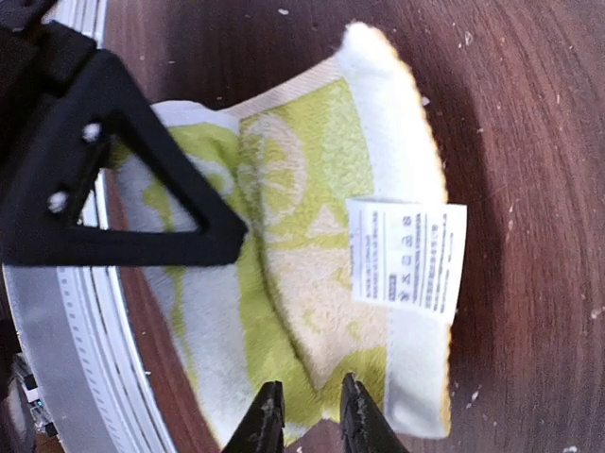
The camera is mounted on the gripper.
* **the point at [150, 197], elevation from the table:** 46 millimetres.
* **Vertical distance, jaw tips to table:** 28 millimetres.
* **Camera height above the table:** 106 millimetres.
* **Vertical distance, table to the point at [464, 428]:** 0 millimetres.
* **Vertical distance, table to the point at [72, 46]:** 76 millimetres.
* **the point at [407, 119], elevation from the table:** 17 millimetres.
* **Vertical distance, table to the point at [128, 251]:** 58 millimetres.
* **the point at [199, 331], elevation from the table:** 39 millimetres.
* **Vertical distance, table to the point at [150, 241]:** 51 millimetres.
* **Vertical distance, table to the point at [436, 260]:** 19 millimetres.
